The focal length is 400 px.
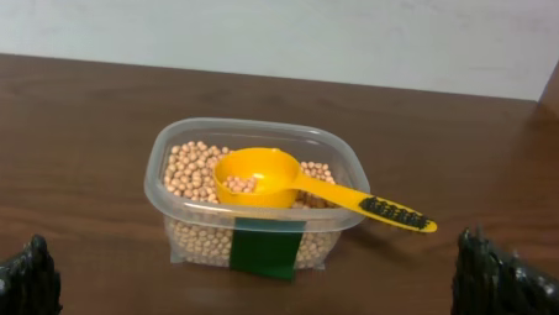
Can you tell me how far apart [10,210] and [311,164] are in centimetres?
25.7

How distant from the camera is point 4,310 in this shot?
2.85 inches

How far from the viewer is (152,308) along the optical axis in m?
0.269

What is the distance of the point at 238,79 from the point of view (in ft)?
1.969

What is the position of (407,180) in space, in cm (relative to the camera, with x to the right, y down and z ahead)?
(14.0, 2.5, 45.4)

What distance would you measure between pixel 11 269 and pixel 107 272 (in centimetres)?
22.8

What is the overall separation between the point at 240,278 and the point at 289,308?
42 mm

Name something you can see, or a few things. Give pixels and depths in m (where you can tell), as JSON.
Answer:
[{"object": "green label", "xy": [267, 248], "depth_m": 0.281}, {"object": "clear tub", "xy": [343, 147]}, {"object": "yellow scoop", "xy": [258, 174], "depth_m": 0.327}]

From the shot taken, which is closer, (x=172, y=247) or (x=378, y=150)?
(x=172, y=247)

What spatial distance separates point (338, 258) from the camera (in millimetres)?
332

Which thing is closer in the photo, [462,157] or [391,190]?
[391,190]

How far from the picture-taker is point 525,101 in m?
0.709

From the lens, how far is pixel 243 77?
2.011 feet

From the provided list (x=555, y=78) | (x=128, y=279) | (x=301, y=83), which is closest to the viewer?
(x=128, y=279)

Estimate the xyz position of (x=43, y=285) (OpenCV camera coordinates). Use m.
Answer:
(-0.052, 0.029, 0.086)

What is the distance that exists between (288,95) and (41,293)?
519 mm

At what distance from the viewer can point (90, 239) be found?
0.309m

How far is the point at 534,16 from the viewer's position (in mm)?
635
